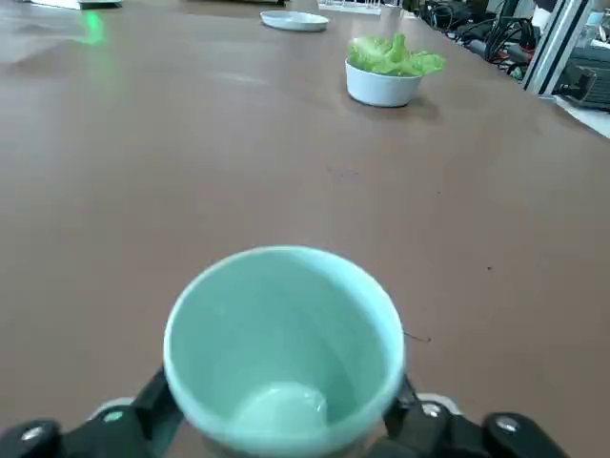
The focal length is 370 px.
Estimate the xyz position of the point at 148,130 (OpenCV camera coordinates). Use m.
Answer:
(-0.177, -0.112, 0.411)

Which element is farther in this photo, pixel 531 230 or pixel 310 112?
pixel 310 112

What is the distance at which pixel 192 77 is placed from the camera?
0.57m

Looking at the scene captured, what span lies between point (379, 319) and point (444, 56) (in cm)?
89.3

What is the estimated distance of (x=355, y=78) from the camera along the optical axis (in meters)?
0.53

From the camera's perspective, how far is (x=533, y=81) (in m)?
0.64

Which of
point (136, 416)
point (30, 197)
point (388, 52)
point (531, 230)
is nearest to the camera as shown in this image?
point (136, 416)

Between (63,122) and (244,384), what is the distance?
1.270ft

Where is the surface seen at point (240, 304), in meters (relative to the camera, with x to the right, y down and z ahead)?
(-0.027, 0.031, 0.152)

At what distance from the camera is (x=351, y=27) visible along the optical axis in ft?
3.45

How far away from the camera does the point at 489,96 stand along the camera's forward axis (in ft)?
2.09

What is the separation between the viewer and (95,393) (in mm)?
177

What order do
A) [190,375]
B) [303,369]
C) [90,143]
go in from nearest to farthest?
[190,375] → [303,369] → [90,143]

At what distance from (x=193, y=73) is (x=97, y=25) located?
406 millimetres

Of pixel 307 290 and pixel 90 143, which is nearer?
pixel 307 290

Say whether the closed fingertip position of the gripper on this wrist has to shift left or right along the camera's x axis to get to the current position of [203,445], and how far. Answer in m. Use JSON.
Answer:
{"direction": "left", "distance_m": 0.037}

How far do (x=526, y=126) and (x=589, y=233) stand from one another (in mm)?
268

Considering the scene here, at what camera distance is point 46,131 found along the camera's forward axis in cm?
38.8

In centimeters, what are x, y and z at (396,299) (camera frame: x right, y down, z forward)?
(5.9, 4.5, 24.4)

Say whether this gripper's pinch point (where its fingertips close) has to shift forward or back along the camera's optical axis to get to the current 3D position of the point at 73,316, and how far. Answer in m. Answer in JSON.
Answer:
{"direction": "forward", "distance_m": 0.055}

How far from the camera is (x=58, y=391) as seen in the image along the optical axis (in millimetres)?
177

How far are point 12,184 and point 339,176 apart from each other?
0.29 metres

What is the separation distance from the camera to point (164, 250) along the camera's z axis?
0.854ft

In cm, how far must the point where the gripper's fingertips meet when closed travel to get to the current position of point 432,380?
9.3

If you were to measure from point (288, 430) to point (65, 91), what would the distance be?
0.52 meters

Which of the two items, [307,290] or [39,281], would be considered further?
[39,281]

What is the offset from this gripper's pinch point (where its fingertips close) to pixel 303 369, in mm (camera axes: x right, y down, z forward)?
(7, 11, 19)
